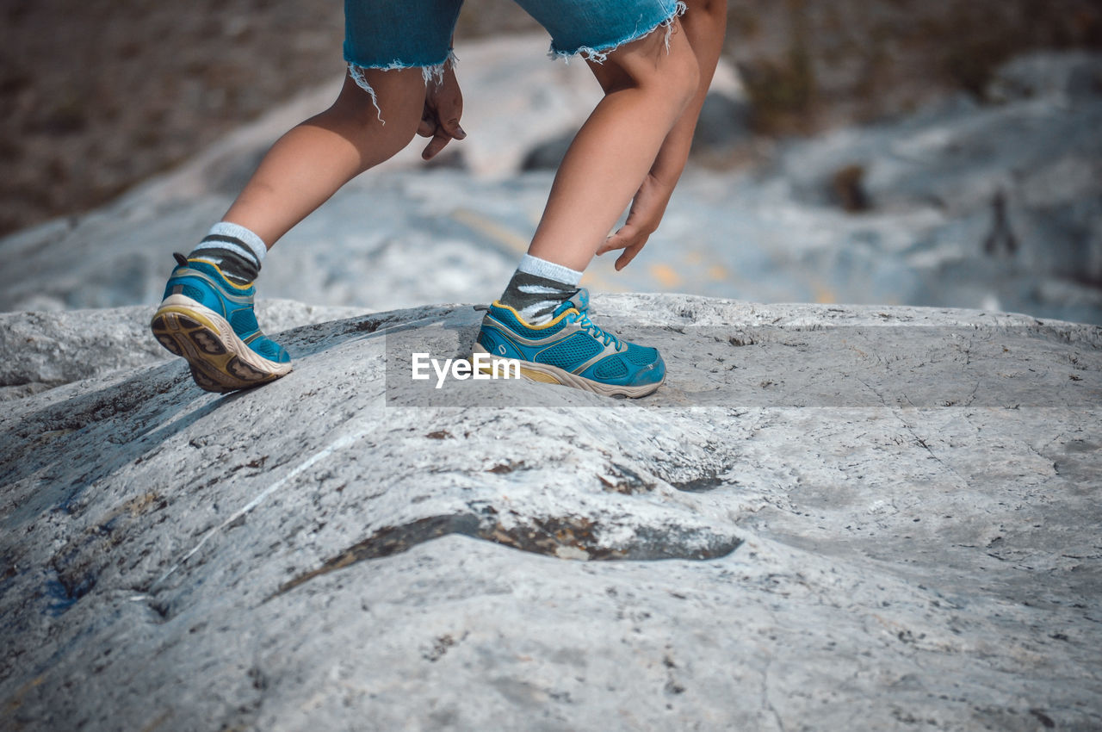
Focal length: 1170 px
What does the blue sneaker seen at (571, 350) measure lengthwise? A rough figure will do.
~0.2 metres
Estimate how far from the lens the blue sneaker seen at (571, 350) is. A rough figure will do.
~1.3 metres
length the white rubber sole seen at (565, 376) please
A rough figure will do.
~0.2 metres
